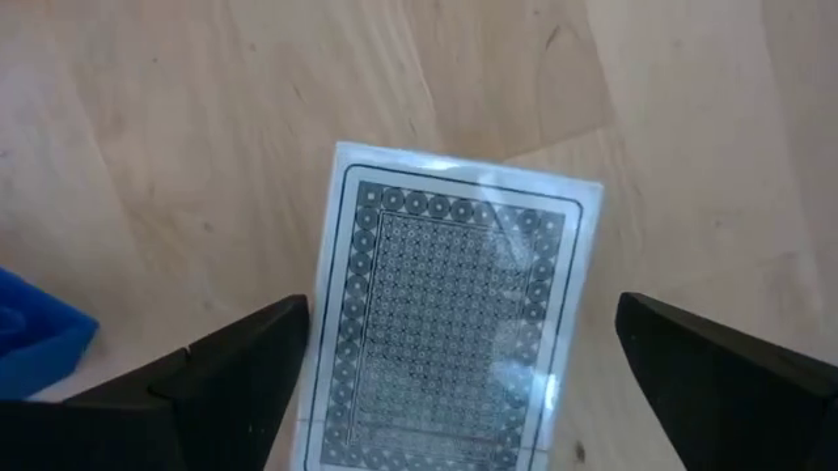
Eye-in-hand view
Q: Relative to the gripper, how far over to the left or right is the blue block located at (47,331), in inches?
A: For the fingers to line up with the blue block located at (47,331), the hand should shift 4.3 in to the left.
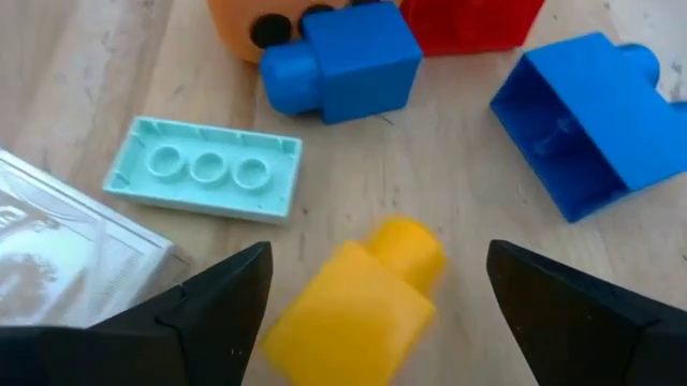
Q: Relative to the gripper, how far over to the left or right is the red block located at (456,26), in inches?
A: For the fingers to line up with the red block located at (456,26), the hand should shift 1.6 in to the right.
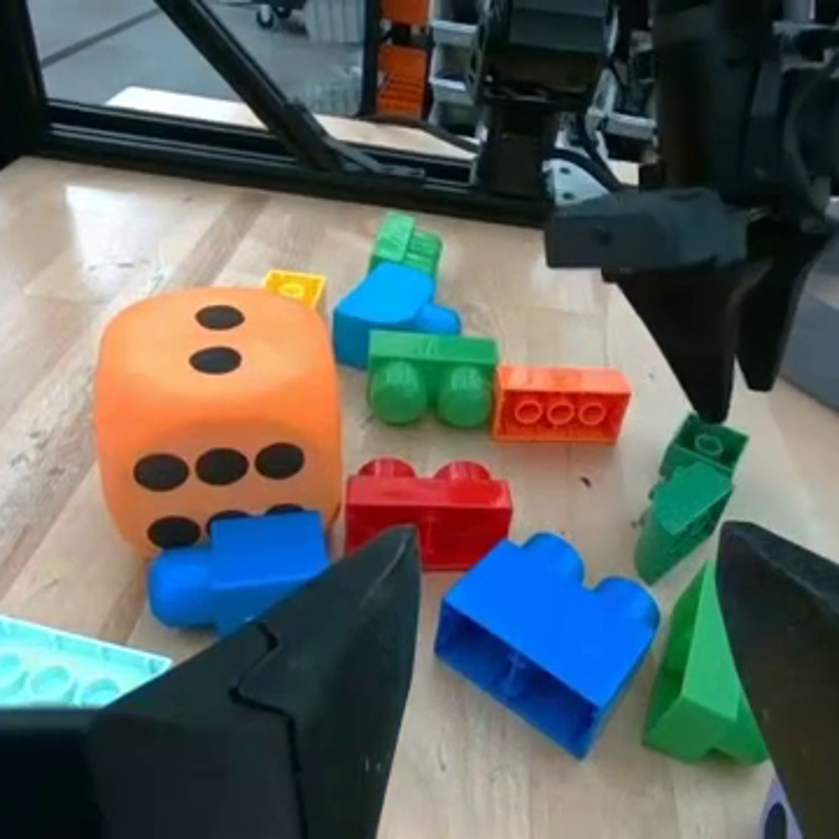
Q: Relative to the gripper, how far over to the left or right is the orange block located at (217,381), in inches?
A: For the fingers to line up with the orange block located at (217,381), the hand should shift 4.0 in to the left.
